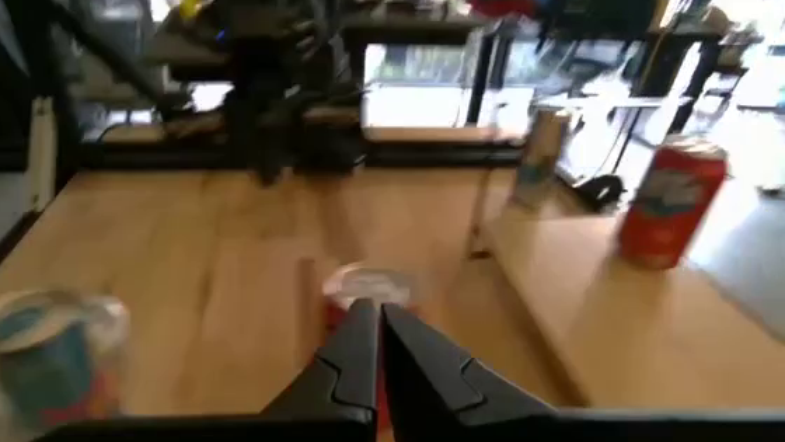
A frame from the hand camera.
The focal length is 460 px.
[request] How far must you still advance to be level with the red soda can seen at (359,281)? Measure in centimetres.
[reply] I'd say 18.0 cm.
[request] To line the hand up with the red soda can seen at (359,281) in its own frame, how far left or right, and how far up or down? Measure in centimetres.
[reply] Move the gripper 0.1 cm to the left and 7.5 cm down.
